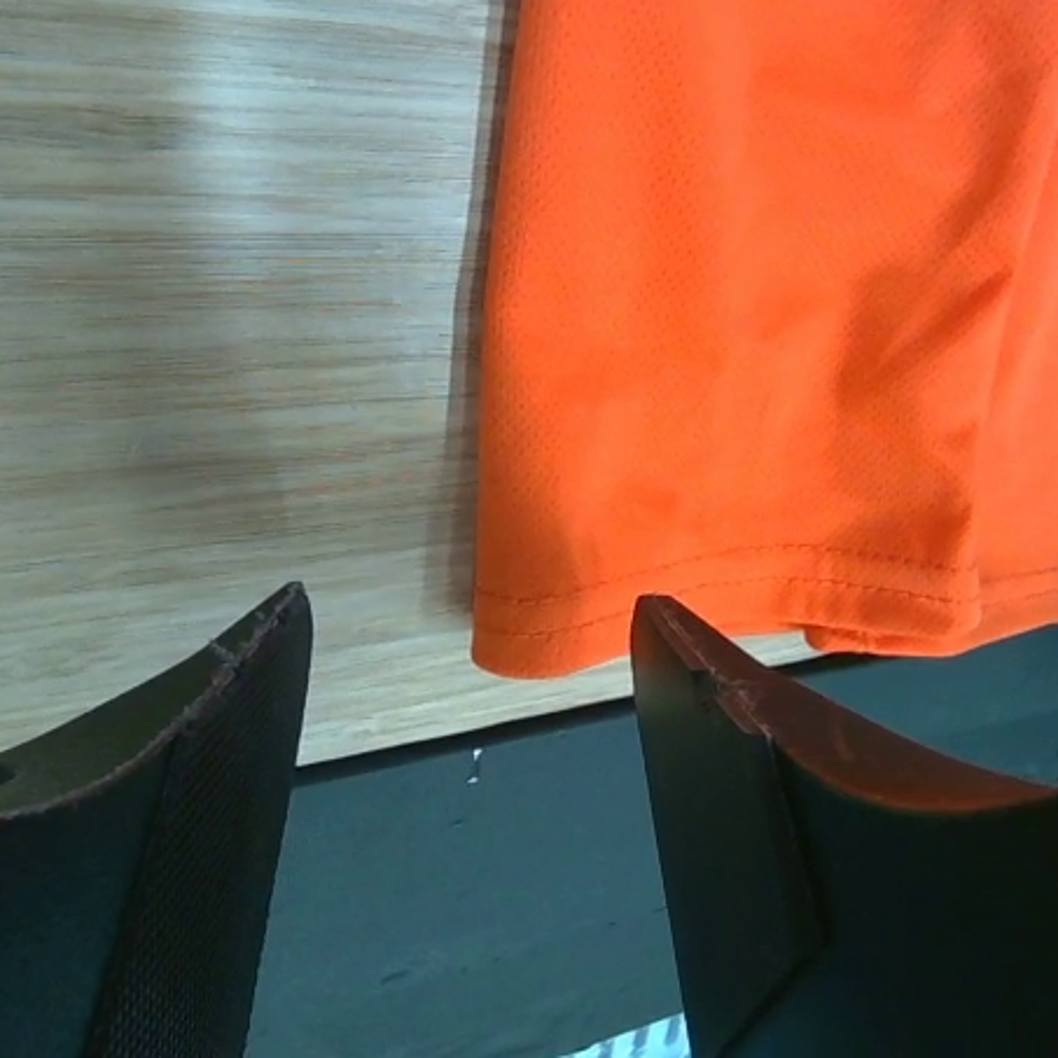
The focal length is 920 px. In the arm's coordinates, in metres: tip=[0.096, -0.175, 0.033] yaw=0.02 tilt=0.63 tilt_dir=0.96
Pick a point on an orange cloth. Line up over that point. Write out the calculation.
Orange cloth: pixel (860, 356)
Where the gripper would land: (427, 558)
Error right in the image ≈ 0.089 m
Error up in the image ≈ 0.032 m
Image right, in the arm's axes = (cos(yaw), sin(yaw)) = (cos(0.02), sin(0.02)) = (1.000, 0.020)
Image up, in the arm's axes = (-sin(yaw), cos(yaw)) = (-0.020, 1.000)
Move = error right * image right + error up * image up = 0.089 * (1.000, 0.020) + 0.032 * (-0.020, 1.000) = (0.088, 0.034) m
New position = tip + move = (0.096, -0.175) + (0.088, 0.034) = (0.184, -0.141) m
Distance to move = sqrt(0.088^2 + 0.034^2) = 0.094 m
Lined up already (within 0.02 m)? 0.094 >= 0.02, so no
